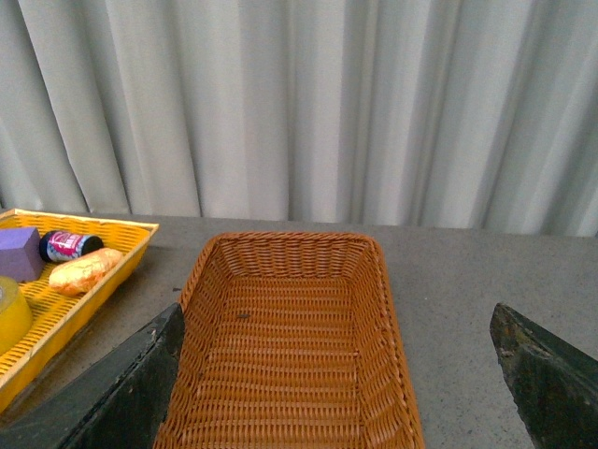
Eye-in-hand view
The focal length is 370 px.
1. Is it the spot at pixel x=345, y=238 or the spot at pixel x=63, y=392 that's farther from the camera? Format: JSON
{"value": "spot at pixel x=345, y=238"}
2. Am I right that the spot at pixel x=351, y=104 is closer to the camera than the spot at pixel x=418, y=357, or not? Format: JSON
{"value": false}
3. Find the depth of the spot at pixel x=203, y=377. I need it in m. Format: JSON
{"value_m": 0.392}
4. Find out if the spot at pixel x=314, y=245 is farther than 0.98 m from the camera
Format: JSON
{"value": false}
5. Estimate depth: the spot at pixel x=577, y=289. I need it in m. Format: JSON
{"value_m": 0.536}
6. Judging from the image, how far is the spot at pixel x=351, y=104 from the spot at pixel x=203, y=377? I need it in m. Format: JSON
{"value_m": 0.470}
